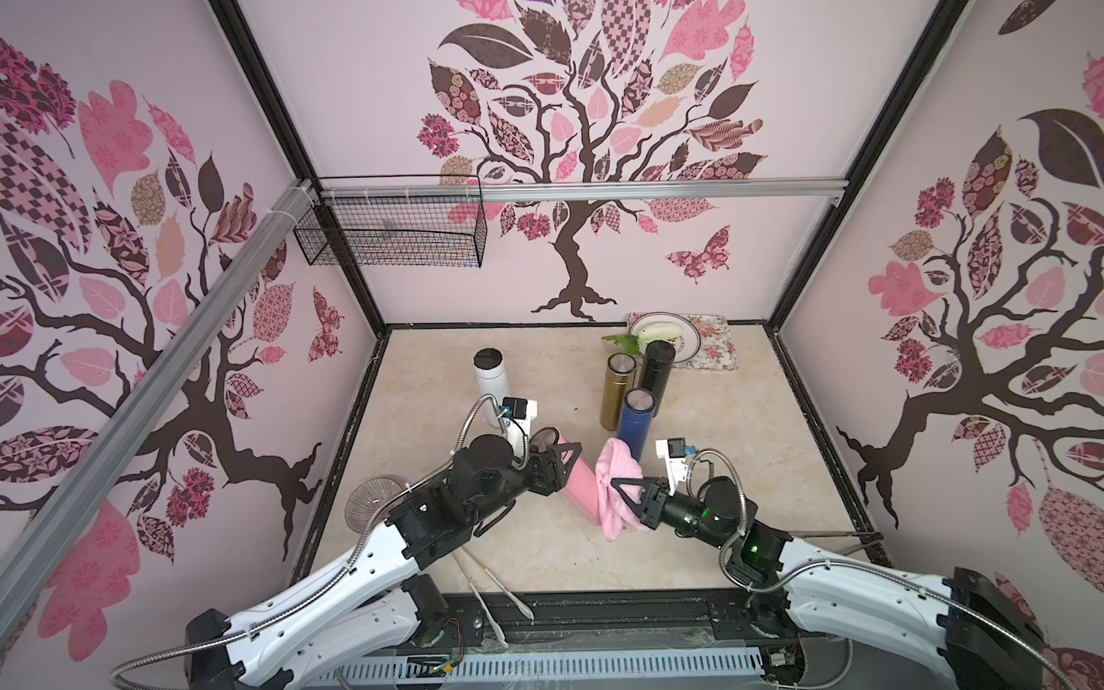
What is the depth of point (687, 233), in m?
1.067
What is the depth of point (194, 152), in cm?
64.2
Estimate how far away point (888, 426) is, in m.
0.842
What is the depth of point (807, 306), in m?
1.160
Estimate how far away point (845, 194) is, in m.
0.942
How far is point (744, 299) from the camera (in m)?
1.260
